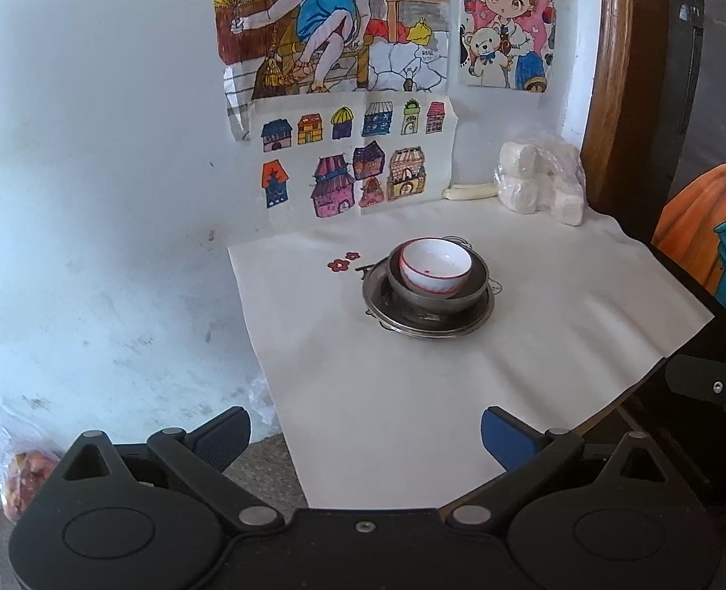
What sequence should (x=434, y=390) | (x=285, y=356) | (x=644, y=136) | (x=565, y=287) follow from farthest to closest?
(x=644, y=136)
(x=565, y=287)
(x=285, y=356)
(x=434, y=390)

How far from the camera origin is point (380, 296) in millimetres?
470

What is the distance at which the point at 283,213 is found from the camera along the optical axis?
0.63 meters

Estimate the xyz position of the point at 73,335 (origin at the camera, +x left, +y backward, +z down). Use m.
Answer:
(0.583, -0.560, 0.071)

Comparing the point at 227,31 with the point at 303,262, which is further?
the point at 303,262

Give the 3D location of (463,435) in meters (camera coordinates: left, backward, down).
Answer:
(-0.104, -0.347, 0.144)

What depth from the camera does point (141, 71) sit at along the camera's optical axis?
1.226 ft

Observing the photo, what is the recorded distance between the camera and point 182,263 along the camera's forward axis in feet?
1.96

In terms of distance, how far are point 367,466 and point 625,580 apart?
1.055 ft

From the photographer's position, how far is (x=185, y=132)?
0.47 metres

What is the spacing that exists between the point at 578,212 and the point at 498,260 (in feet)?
0.81

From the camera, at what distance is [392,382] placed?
40.1cm

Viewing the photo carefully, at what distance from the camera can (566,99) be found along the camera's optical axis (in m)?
0.70

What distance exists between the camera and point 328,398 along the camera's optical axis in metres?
0.39

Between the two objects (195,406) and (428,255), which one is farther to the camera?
(195,406)

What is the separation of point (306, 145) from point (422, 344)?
37.3 cm

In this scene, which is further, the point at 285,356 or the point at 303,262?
the point at 303,262

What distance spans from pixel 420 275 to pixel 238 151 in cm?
34.8

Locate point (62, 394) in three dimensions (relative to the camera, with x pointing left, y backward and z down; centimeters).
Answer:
(70.5, -61.2, 21.6)

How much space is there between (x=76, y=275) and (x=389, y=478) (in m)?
0.61

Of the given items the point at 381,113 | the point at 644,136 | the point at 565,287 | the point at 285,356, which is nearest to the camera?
the point at 285,356

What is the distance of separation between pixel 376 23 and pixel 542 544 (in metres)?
0.65

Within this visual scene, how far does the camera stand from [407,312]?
44.5 centimetres
